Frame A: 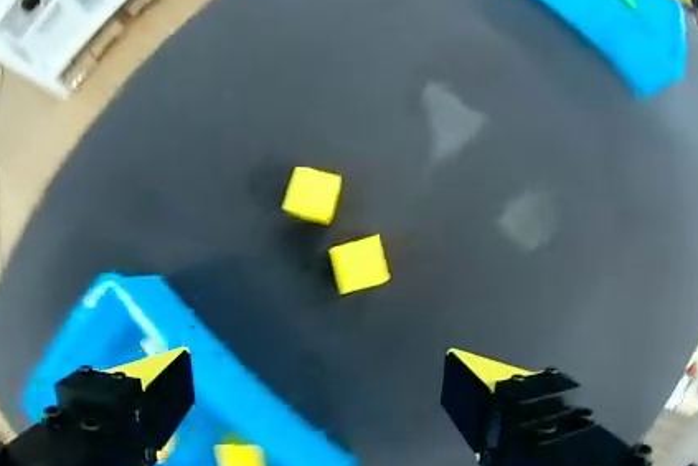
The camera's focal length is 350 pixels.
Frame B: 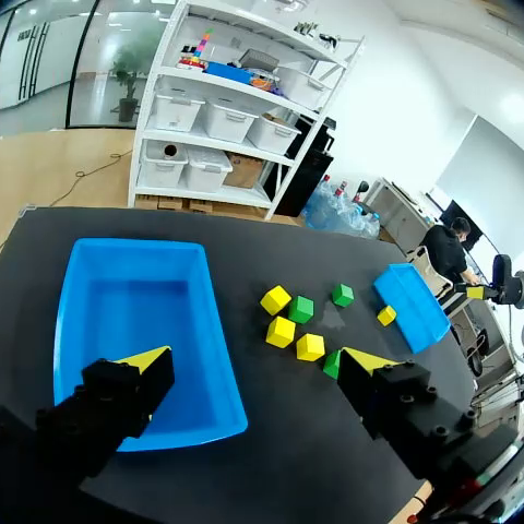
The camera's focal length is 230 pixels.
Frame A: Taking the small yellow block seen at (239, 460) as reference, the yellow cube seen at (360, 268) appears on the right side in the photo.
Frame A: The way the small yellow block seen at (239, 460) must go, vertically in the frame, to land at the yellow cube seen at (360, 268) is up.
